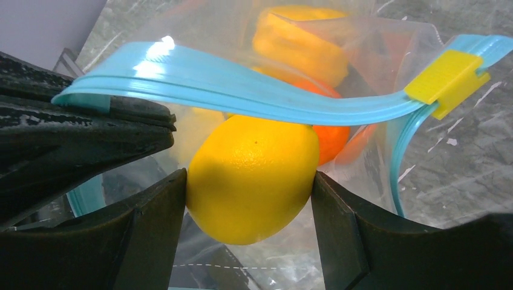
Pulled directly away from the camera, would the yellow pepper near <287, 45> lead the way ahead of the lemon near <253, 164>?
Yes

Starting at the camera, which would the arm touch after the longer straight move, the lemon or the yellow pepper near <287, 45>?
The yellow pepper

